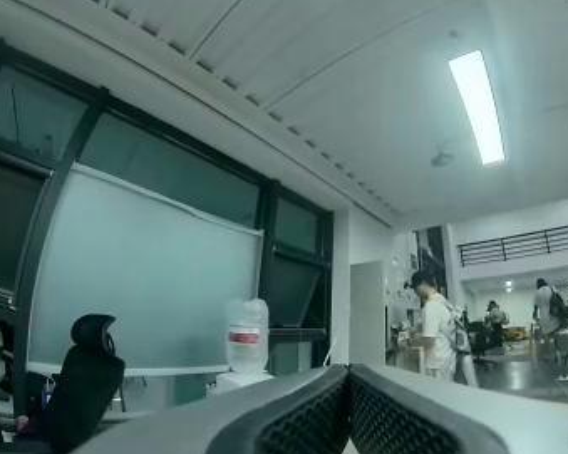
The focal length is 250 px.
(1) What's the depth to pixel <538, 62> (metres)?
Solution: 1.052 metres
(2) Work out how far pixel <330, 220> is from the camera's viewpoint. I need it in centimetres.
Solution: 308.9 centimetres
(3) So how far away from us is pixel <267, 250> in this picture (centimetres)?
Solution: 231.0 centimetres
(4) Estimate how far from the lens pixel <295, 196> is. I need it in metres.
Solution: 2.817 metres
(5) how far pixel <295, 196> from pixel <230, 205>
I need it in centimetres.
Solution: 78.3 centimetres
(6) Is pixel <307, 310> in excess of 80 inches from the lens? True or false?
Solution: True
